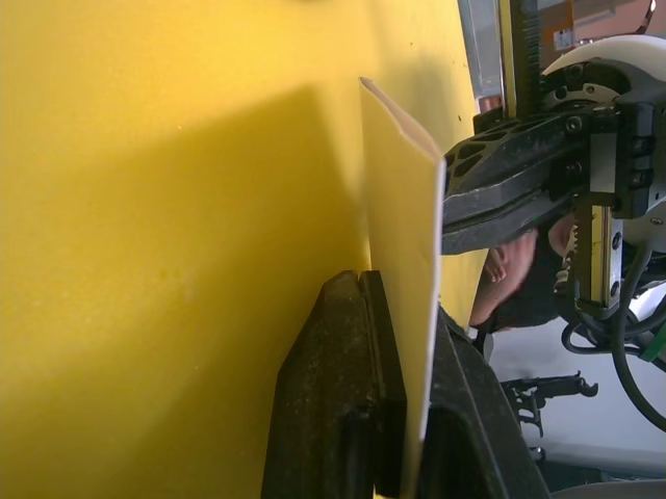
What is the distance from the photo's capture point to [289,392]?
0.061m

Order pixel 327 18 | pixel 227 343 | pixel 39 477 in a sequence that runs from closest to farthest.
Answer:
1. pixel 39 477
2. pixel 227 343
3. pixel 327 18

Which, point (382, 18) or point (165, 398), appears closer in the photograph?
point (165, 398)

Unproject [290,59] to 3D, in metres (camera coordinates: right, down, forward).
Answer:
(-0.009, -0.044, 0.097)

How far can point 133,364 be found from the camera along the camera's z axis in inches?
2.37

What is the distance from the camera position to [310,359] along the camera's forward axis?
0.065 meters

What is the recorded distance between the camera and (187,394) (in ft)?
0.216

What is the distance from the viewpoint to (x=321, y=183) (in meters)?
0.101

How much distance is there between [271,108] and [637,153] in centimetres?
10.8

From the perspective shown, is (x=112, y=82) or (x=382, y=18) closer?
(x=112, y=82)

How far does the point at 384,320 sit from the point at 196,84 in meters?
0.053

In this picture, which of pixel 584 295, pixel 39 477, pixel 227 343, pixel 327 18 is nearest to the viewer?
pixel 39 477

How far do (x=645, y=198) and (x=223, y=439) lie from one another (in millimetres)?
136

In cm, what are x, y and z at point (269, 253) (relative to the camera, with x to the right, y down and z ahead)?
(-1.2, 0.1, 8.2)

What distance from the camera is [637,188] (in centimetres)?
12.3

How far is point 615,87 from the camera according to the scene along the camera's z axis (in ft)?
0.434

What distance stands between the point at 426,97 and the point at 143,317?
0.644ft

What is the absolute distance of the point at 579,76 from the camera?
13.8 centimetres

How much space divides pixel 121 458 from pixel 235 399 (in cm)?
2.0

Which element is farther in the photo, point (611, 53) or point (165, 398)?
point (611, 53)

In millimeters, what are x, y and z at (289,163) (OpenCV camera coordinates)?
(-9, -18, 92)

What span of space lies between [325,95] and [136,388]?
8.2 cm

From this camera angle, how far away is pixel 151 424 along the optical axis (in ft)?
0.201
